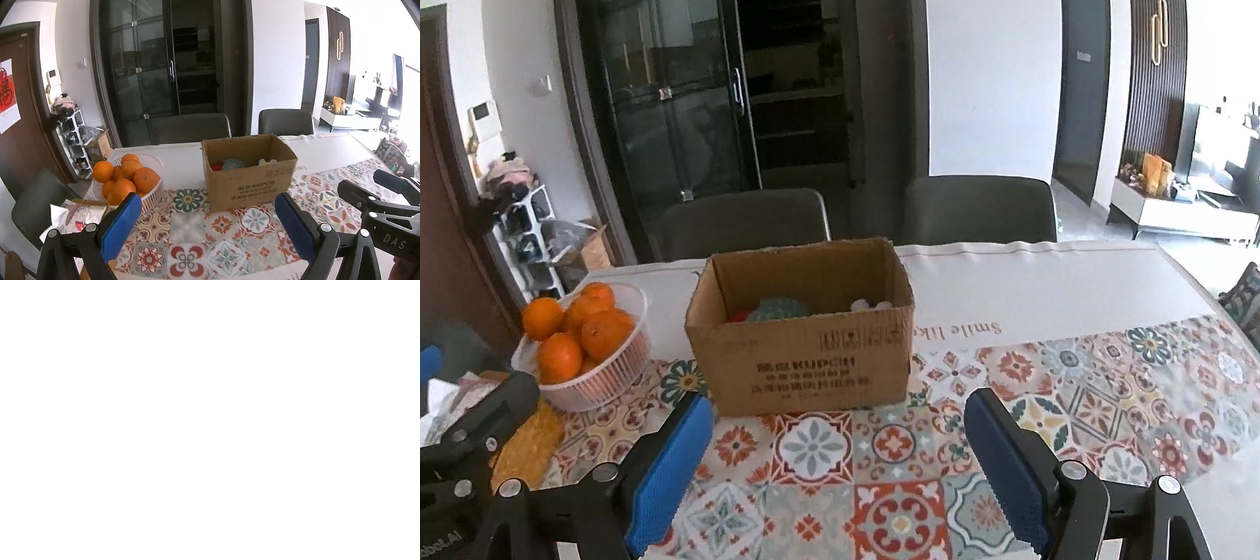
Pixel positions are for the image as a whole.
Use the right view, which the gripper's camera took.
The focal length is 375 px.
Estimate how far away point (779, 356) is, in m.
0.379
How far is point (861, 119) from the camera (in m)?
1.584
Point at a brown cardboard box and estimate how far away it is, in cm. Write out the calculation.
Position in the image: (807, 355)
Edge pixels: (687, 338), (913, 319)
Apparent size = sqrt((913 - 687)**2 + (338 - 319)**2) = 227 px
Physical size ~ 22.8 cm
Distance from the camera = focal length * physical size / apparent size = 375 * 22.8 / 227 = 37.7 cm
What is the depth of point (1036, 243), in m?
0.769
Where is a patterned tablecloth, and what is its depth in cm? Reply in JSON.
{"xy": [893, 458], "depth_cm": 38.5}
